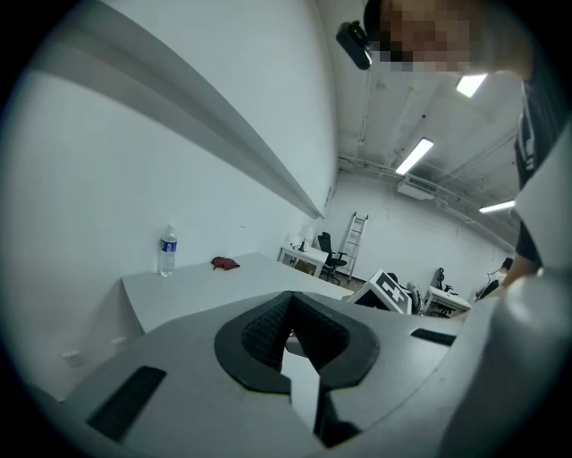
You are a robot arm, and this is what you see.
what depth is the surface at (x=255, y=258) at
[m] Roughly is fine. About 1.04 m.
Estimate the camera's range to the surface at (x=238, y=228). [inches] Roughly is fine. 34 in from the camera.
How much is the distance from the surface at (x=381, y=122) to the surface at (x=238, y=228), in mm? Best guess: 2958 mm.
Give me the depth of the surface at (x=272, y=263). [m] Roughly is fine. Roughly 1.07 m from the viewpoint.
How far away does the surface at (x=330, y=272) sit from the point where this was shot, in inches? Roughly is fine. Approximately 137 in.
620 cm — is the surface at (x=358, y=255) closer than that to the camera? Yes
